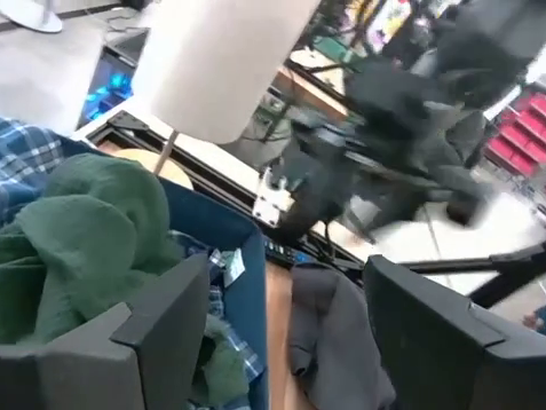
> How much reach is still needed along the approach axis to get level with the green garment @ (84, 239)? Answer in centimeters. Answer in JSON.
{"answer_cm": 14.5}
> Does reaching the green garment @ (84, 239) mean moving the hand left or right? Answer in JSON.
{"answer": "left"}
